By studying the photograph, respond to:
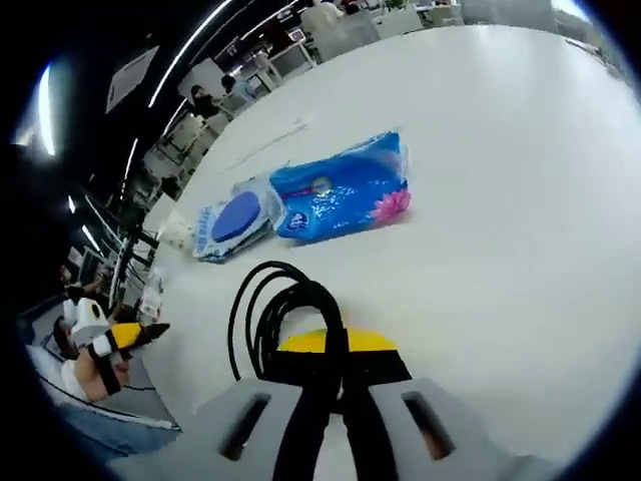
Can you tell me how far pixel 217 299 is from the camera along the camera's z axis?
0.237 metres

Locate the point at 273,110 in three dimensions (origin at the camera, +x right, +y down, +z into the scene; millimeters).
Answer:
(-182, -379, 559)

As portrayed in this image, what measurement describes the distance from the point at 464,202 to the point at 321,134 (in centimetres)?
23.9

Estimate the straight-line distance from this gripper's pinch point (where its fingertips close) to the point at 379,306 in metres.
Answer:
0.023

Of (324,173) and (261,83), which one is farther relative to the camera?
(261,83)

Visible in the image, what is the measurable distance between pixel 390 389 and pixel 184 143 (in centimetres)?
589.2

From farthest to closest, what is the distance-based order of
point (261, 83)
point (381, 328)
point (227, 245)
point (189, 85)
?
point (189, 85) → point (261, 83) → point (227, 245) → point (381, 328)

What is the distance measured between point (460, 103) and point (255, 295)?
314 millimetres

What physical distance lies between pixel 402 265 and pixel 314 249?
82mm

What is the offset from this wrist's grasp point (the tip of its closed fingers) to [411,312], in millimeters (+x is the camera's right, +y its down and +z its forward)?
(39, -5, -5)

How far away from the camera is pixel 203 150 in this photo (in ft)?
12.365

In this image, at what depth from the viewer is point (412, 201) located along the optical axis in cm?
16.3

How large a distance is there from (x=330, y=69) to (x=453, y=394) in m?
0.801

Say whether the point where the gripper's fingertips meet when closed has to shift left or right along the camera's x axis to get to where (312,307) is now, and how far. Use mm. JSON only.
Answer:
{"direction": "left", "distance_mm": 27}

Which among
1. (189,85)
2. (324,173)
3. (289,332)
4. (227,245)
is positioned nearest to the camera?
(289,332)

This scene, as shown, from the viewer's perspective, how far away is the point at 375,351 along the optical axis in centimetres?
8.0

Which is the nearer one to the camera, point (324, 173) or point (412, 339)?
point (412, 339)

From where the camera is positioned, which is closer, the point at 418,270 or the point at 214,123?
the point at 418,270

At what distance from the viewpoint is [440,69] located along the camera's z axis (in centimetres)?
25.2

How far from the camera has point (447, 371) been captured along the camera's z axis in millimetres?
91

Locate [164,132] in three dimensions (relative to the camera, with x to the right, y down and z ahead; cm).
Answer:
(-433.0, -258.4, 369.4)

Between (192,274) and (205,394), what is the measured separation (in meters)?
0.215

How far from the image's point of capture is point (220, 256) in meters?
0.266

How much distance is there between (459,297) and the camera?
11.1 cm

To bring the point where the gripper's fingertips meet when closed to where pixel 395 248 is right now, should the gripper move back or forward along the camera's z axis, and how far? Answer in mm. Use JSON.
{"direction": "forward", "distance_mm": 24}

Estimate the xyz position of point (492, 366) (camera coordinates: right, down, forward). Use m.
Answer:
(0.092, 0.077, 0.077)

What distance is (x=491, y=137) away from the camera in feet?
0.483
